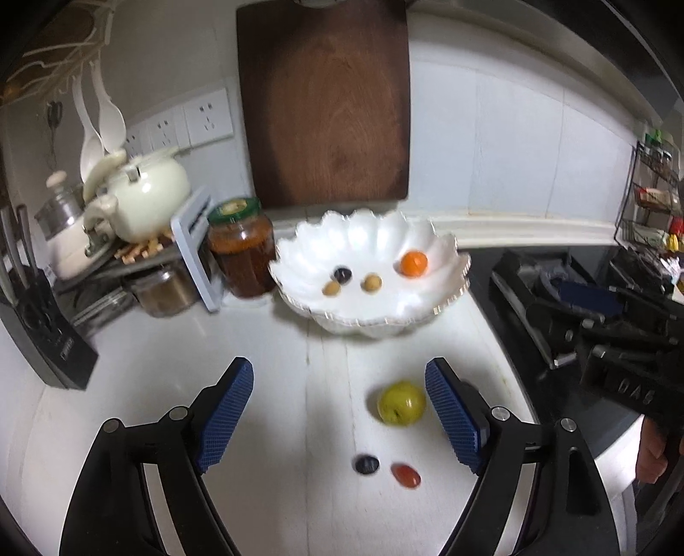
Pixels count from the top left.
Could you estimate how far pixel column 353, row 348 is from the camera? 32.6 centimetres
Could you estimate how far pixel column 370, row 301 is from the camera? 37.6 centimetres
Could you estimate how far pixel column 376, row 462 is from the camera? 20.6 centimetres
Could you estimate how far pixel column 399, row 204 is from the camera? 48.3 centimetres
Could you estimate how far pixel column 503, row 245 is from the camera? 48.7 centimetres
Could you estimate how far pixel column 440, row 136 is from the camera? 39.5 centimetres
